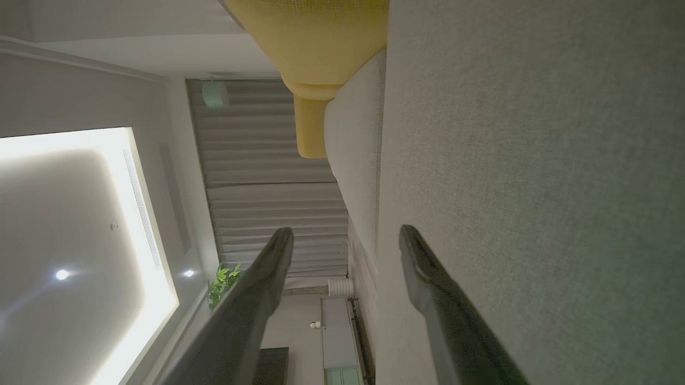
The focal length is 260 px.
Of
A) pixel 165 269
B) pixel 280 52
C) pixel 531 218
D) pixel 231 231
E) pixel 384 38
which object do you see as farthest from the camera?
pixel 231 231

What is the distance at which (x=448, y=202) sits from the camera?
0.656 ft

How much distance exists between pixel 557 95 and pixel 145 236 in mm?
3541

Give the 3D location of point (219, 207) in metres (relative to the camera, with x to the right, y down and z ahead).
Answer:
(-1.868, -0.105, 3.972)

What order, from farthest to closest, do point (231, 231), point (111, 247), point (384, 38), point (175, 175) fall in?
point (231, 231) → point (175, 175) → point (111, 247) → point (384, 38)

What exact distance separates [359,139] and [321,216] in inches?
136.11

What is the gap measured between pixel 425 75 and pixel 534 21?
0.391 feet

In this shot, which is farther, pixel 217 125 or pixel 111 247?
pixel 217 125

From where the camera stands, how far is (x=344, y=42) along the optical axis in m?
0.605

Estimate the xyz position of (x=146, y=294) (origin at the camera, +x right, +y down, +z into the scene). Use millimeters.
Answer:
(-2132, 880, 2817)

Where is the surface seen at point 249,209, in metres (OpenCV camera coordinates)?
(-1.424, -0.073, 4.004)

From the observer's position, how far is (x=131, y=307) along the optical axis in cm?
258.3

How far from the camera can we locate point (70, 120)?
2.020m

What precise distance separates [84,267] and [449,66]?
9.649 ft

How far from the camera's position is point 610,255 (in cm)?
9.7

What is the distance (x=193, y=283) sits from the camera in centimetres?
388.5

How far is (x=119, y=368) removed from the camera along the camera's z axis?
2.357 meters

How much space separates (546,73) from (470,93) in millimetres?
56

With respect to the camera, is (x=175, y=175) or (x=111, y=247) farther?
(x=175, y=175)

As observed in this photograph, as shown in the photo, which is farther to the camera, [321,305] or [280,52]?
[321,305]

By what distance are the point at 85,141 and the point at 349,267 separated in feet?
11.105

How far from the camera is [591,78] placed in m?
0.098

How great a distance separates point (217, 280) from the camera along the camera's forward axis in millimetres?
3549
